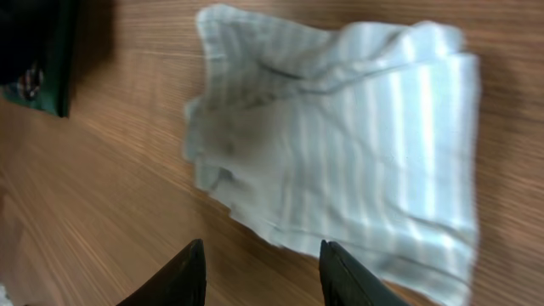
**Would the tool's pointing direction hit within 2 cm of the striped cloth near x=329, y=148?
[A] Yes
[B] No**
[B]

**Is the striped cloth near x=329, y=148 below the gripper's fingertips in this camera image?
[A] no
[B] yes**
[A]

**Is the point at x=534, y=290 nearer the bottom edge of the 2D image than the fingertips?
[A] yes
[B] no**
[A]

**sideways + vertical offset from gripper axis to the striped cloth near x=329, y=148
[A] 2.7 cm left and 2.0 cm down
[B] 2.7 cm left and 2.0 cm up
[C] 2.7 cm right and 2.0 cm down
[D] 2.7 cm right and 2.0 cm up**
[D]

